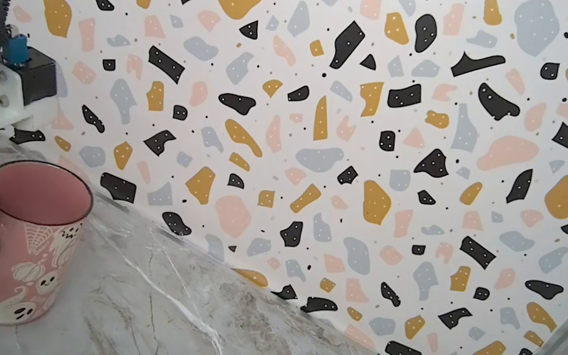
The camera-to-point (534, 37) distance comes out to 51.3 centimeters.
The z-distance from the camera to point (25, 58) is 28.1 centimeters.
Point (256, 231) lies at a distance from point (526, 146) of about 38.5 centimeters.
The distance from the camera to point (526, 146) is 55.8 centimeters.
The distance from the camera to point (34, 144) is 61.6 centimeters.
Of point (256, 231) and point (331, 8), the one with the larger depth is point (256, 231).
